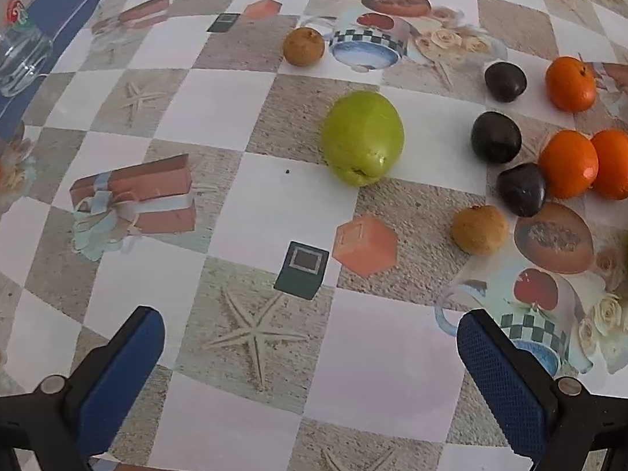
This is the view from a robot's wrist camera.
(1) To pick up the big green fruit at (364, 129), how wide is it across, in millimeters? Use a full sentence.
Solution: The estimated width of the big green fruit at (364, 129) is 39 mm.
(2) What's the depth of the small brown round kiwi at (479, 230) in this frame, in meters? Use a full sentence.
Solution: The distance between the lens and the small brown round kiwi at (479, 230) is 0.143 m.
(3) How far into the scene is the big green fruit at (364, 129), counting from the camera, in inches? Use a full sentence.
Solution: Seen from the camera, the big green fruit at (364, 129) lies at a depth of 5.9 in.
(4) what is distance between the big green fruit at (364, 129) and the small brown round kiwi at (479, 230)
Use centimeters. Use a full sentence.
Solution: As the crow flies, the big green fruit at (364, 129) to the small brown round kiwi at (479, 230) is 6.8 cm.
